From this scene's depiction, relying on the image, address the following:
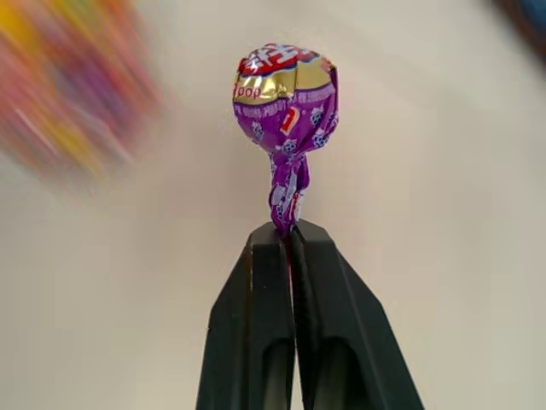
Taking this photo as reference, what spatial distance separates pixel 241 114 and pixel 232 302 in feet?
0.154

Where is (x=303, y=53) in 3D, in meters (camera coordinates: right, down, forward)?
(0.009, -0.038, 0.085)

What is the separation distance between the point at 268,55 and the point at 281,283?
0.189ft

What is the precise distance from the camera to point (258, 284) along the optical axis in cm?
6.8

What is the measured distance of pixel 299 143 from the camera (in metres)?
0.084

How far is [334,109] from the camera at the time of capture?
0.281 ft

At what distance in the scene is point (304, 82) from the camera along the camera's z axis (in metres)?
0.082

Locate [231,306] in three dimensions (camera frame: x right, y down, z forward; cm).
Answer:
(-0.7, 2.0, 6.6)

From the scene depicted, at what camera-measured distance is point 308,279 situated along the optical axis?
68 mm

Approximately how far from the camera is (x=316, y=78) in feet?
0.272

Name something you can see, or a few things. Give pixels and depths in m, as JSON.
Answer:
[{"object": "purple lollipop", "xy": [286, 89], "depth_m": 0.081}]

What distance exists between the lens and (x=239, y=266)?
7.5 centimetres

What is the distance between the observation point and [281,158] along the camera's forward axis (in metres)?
0.087

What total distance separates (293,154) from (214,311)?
4.3cm
